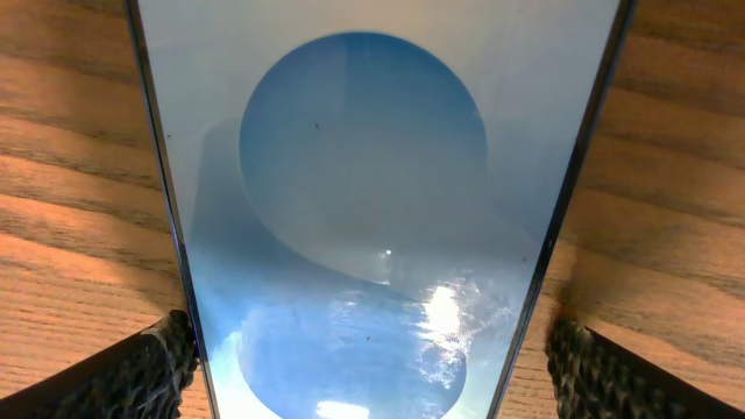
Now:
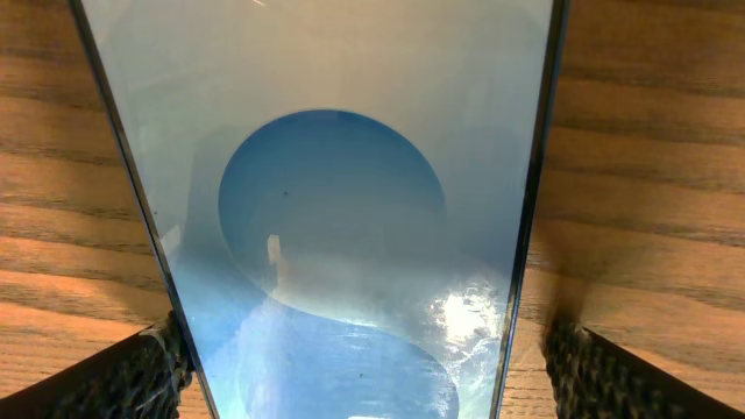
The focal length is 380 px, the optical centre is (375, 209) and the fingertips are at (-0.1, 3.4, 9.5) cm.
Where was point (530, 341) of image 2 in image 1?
[543, 319]
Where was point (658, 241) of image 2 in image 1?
[692, 223]
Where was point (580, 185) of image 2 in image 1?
[623, 154]
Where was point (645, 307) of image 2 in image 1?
[666, 293]
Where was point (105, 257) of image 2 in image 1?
[104, 187]
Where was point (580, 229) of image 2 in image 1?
[615, 202]
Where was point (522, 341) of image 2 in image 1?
[535, 318]
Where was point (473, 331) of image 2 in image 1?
[493, 298]
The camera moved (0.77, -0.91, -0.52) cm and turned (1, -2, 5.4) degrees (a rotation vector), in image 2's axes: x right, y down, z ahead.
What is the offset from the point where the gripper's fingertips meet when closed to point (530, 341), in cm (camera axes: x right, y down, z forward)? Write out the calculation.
Match in image 1: (543, 319)
Lens distortion: small
Corrected for the turn = (543, 319) rotated by (-1, 2, -5.4) degrees = (570, 311)
Disparity in x = 570 - 530 = 40 px
Pixels from centre = 570 - 375 = 195 px
Depth = (focal length × move right - pixels from centre × move ahead) / disparity = (380 × 0.77 - 195 × (-0.52)) / 40 = (292.6 - (-101.4)) / 40 = 394 / 40 = 9.8 cm
Right of the camera = (x - centre x) × depth / focal length = (530 - 375) × 9.8 / 380 = 4.0 cm
Down from the camera = (y - centre y) × depth / focal length = (341 - 209) × 9.8 / 380 = 3.4 cm
From the fingertips = (right, down, depth) - fingertips = (4.0, 3.4, 9.8) - (-0.1, 3.4, 9.5) = (4.1, 0.0, 0.3) cm
If I closed now, would that point be between the fingertips? maybe
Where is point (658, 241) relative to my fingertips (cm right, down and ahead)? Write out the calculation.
Match in image 1: (692, 223)
Lens distortion: small
Corrected for the turn = (692, 223) rotated by (-1, 2, -5.4) degrees = (715, 199)
Disparity in x = 715 - 658 = 57 px
Pixels from centre = 715 - 375 = 340 px
Depth = (focal length × move right - pixels from centre × move ahead) / disparity = (380 × 0.77 - 340 × (-0.52)) / 57 = (292.6 - (-176.8)) / 57 = 469.4 / 57 = 8.2 cm
Right of the camera = (x - centre x) × depth / focal length = (658 - 375) × 8.2 / 380 = 6.1 cm
Down from the camera = (y - centre y) × depth / focal length = (241 - 209) × 8.2 / 380 = 0.7 cm
From the fingertips = (right, down, depth) - fingertips = (6.1, 0.7, 8.2) - (-0.1, 3.4, 9.5) = (6.2, -2.7, -1.3) cm
If I closed now, would that point be between the fingertips? no
